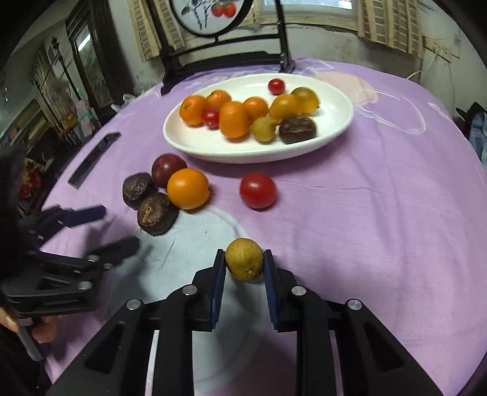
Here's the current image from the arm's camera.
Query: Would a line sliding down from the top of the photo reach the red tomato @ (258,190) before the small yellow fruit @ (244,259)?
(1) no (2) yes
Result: (2) yes
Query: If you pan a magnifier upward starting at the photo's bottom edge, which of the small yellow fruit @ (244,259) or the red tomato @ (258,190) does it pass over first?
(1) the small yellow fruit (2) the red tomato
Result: (1) the small yellow fruit
